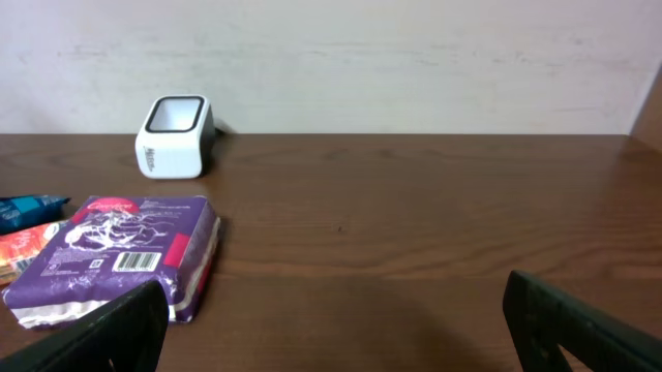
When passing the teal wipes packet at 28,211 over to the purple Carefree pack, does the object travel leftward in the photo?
no
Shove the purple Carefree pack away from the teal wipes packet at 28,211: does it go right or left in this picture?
right
